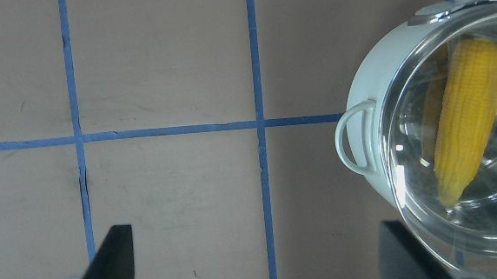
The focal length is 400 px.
I'm trying to aim at the pot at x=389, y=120 — tell me the sideways and up/down shift. Answer: right by 0.143 m, up by 0.005 m
Figure out whether the corn at x=468, y=109 lies left or right of the hand. Answer: right
What's the forward offset of the pot from the fingertips along the tool axis? Answer: 0.212 m
Find the gripper-frame vertical offset from the pointing axis to the corn at x=468, y=109. Answer: up by 0.008 m
